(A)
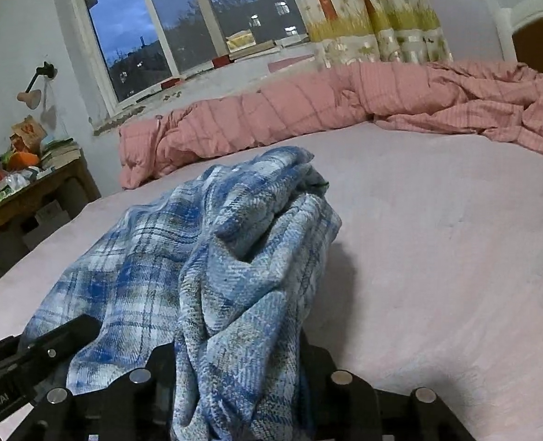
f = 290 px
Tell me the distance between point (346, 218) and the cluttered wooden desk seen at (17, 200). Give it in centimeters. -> 144.5
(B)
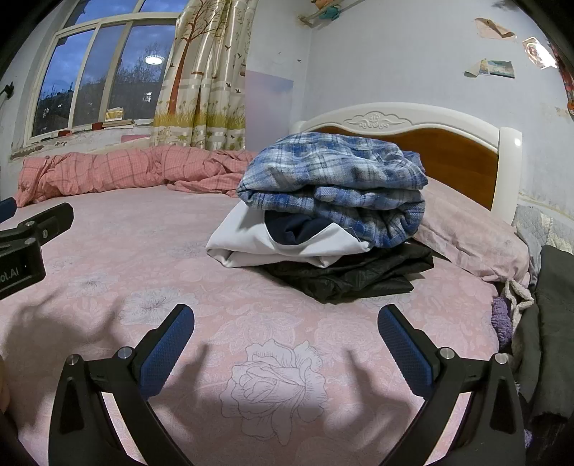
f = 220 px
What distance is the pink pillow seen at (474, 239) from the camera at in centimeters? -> 31.8
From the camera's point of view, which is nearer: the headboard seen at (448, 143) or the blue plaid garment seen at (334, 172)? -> blue plaid garment
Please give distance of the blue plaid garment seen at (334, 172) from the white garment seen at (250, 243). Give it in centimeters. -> 11.9
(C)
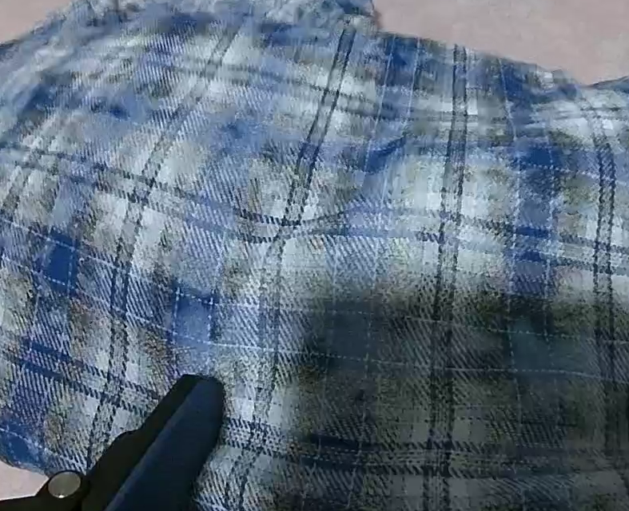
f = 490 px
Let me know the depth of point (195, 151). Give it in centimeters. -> 13.9
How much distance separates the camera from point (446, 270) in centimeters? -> 11.0
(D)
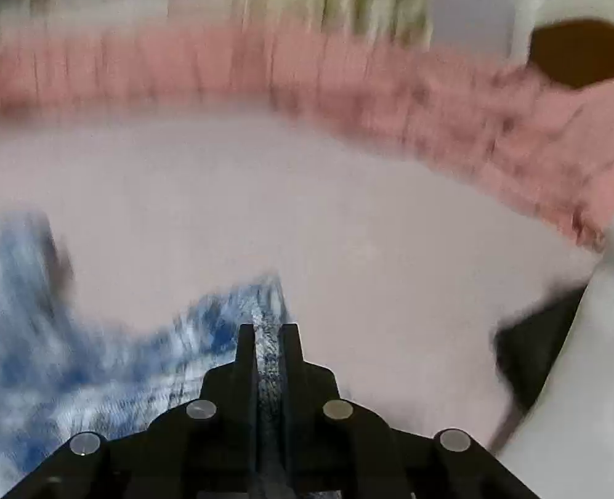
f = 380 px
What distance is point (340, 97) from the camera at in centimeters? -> 67.5
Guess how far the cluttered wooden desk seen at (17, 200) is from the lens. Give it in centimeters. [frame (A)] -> 97.4
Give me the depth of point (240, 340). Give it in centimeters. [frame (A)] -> 7.9
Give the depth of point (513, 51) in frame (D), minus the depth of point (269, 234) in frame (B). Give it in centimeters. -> 87.9
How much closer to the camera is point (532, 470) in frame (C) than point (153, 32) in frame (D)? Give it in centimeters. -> 64.8
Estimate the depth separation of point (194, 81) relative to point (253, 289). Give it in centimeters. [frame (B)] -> 69.4
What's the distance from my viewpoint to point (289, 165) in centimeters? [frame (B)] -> 21.1
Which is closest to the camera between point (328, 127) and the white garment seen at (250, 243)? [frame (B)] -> white garment seen at (250, 243)
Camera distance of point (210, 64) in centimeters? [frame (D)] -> 76.9
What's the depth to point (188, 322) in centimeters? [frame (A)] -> 8.7
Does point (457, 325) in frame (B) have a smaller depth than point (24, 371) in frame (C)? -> no
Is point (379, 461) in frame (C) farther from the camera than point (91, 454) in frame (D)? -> yes
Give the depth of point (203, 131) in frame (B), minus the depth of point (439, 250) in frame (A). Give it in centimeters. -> 85.6
